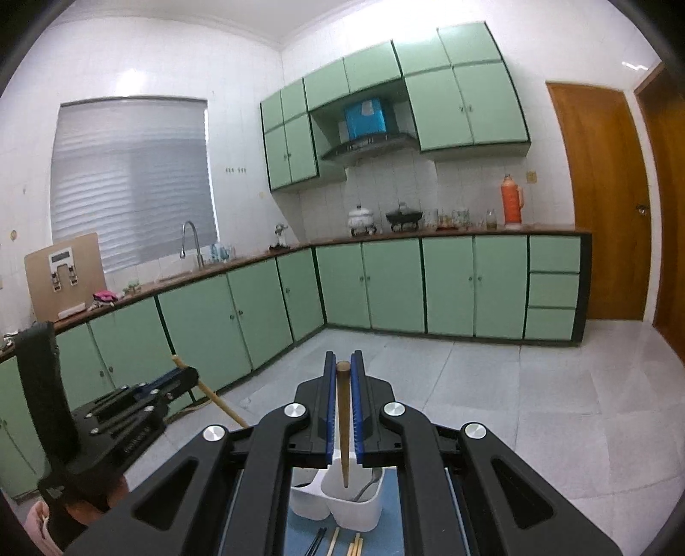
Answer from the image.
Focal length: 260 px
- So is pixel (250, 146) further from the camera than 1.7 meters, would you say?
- Yes.
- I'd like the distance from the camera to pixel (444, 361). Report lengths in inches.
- 61.9 inches.
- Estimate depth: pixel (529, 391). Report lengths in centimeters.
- 107.0 centimeters.
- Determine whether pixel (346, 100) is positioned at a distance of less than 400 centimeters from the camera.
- Yes.
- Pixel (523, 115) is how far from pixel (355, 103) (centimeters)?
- 139.6 centimeters.
